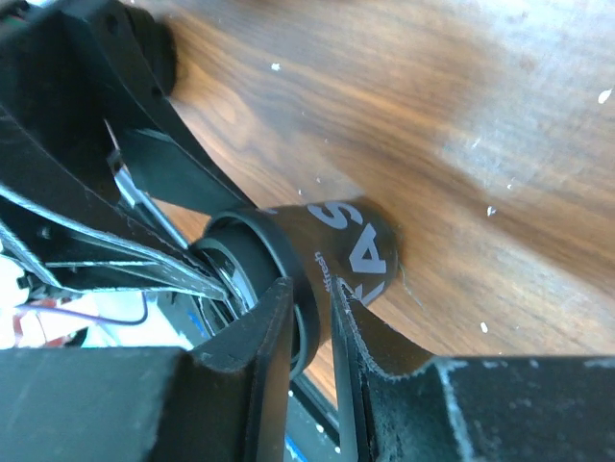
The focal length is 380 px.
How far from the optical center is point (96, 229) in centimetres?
14.1

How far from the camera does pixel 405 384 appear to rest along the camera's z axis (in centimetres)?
3.7

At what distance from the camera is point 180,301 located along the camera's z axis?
0.486 metres

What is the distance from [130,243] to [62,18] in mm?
87

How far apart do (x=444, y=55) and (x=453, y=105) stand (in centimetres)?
2.4

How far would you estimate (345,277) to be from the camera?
6.71 inches

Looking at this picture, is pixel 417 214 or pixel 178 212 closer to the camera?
pixel 417 214

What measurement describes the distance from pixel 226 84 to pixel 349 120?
0.434 feet

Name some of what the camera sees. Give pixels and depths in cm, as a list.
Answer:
- cup wall (365, 245): 19.3 cm

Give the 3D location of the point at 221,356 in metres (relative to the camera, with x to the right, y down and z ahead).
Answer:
(-0.018, 0.023, 0.073)

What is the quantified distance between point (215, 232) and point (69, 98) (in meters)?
0.081

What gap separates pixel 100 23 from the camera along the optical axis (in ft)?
0.468

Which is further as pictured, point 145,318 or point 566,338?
point 145,318

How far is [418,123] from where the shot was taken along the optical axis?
0.199 meters

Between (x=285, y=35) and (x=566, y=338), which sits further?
(x=285, y=35)

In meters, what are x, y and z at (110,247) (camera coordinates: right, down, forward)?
(-0.091, 0.005, 0.166)

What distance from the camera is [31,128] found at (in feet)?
0.464

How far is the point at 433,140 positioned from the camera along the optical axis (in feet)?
0.642
